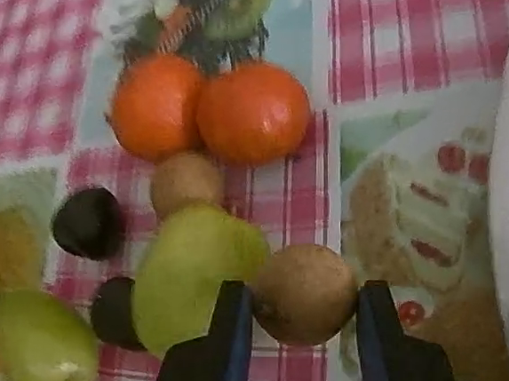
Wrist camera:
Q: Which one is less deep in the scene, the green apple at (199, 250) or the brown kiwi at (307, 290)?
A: brown kiwi
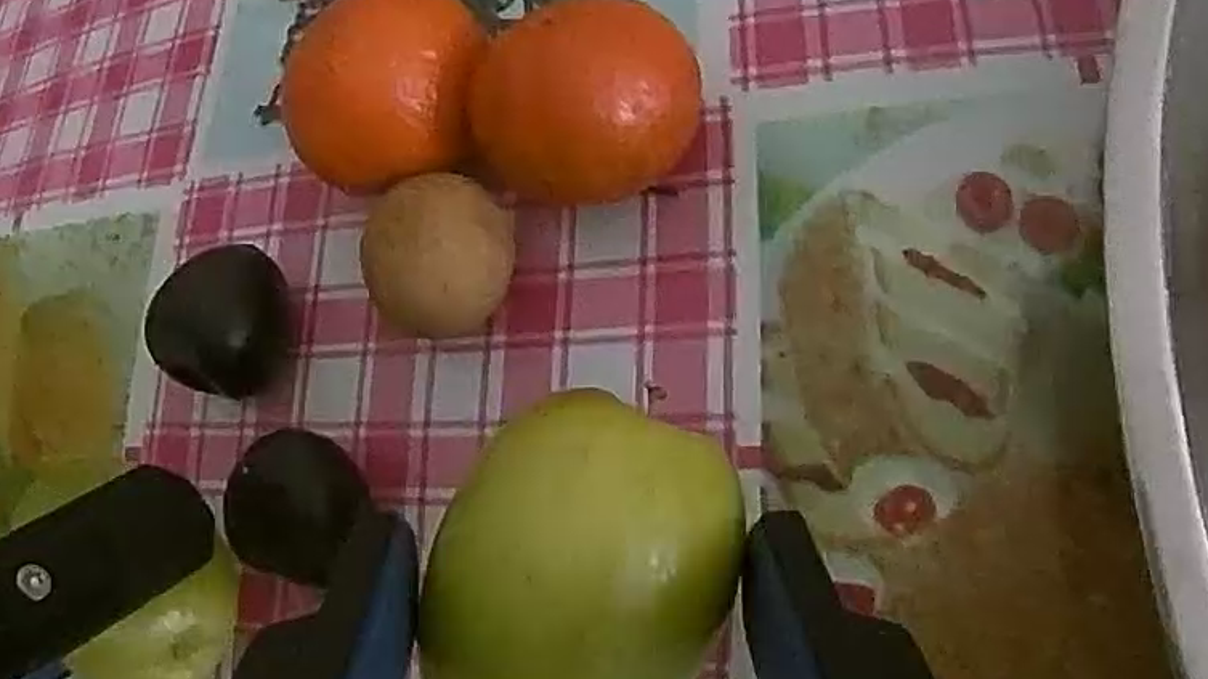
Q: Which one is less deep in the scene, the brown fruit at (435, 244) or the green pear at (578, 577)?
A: green pear
